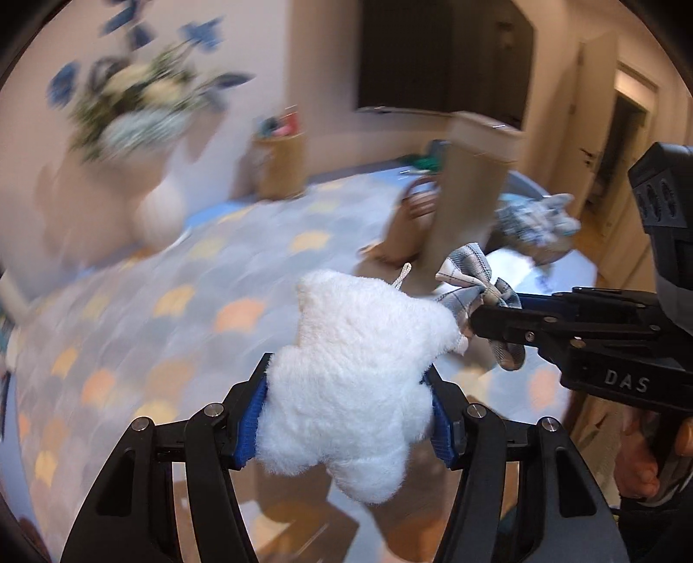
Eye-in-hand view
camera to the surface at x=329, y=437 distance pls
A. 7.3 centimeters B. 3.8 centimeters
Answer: A. 7.3 centimeters
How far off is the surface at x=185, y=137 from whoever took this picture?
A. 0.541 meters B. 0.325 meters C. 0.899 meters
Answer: B. 0.325 meters
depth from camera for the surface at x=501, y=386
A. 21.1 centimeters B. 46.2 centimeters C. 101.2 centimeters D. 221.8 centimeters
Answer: A. 21.1 centimeters
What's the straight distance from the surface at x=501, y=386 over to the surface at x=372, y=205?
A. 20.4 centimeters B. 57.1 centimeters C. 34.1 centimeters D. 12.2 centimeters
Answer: C. 34.1 centimeters
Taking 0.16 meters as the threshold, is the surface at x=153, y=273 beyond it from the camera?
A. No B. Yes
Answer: B. Yes
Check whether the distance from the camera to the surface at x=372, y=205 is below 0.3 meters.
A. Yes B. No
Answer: B. No
